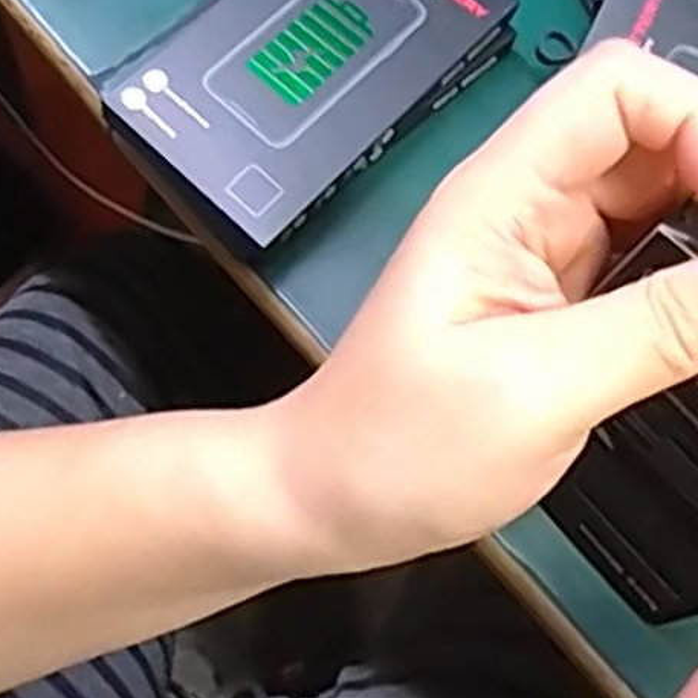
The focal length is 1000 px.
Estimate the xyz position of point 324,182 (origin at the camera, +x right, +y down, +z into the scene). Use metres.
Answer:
(-0.008, -0.055, 0.320)

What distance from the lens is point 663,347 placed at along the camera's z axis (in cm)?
19.5

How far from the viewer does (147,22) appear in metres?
0.360

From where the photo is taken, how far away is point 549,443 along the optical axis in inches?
7.72

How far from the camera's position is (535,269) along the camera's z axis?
20.3cm

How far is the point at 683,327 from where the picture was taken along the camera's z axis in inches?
7.67

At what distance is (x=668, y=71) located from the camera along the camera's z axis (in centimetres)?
18.9

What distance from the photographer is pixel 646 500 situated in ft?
0.993

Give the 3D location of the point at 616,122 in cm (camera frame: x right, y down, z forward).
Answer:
(5.2, -4.4, 19.2)

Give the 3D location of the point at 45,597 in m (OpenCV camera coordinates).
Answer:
(-0.076, 0.059, 0.261)

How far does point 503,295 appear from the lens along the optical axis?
0.203 m

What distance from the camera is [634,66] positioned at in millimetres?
189
